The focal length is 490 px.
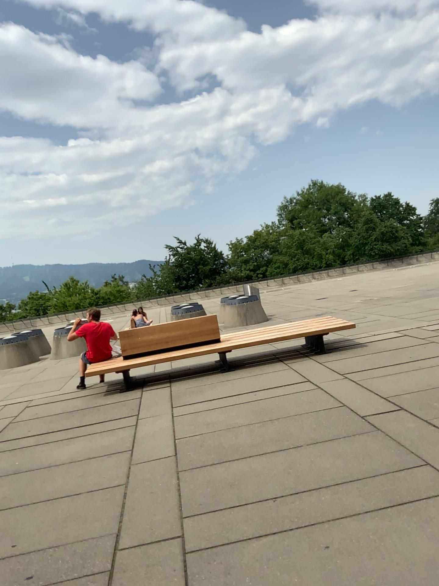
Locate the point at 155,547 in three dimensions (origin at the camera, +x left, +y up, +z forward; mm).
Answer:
(372, -1466, 2785)

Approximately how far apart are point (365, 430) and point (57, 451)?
288cm

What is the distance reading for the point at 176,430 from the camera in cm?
478

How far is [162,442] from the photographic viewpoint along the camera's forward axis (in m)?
4.51

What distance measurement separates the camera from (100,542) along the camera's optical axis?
2928 millimetres

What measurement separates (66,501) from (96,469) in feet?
1.72

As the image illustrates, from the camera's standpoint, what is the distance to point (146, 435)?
15.6 feet

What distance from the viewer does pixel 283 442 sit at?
405 centimetres

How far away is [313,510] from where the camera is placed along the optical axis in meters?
2.91

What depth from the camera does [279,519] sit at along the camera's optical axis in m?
2.87

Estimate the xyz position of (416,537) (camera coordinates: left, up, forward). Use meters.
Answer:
(-1.00, -1.26, 2.48)

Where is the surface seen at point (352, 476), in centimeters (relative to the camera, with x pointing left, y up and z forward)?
(-89, -124, 327)

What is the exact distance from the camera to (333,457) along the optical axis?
360 cm

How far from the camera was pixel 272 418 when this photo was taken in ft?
15.3
